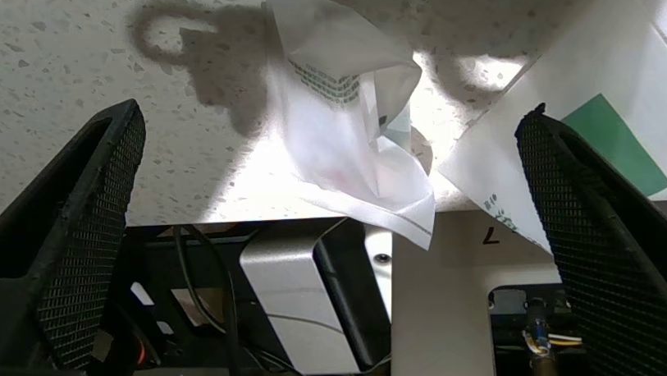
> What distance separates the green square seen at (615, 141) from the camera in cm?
14.2
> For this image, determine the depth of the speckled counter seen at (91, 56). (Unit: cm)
16.9
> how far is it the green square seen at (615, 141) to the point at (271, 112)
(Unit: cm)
10.3
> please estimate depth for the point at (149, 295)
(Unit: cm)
41.6
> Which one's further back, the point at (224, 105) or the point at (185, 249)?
point at (185, 249)
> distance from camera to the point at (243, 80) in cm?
17.3
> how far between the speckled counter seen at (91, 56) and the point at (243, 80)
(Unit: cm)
5.1
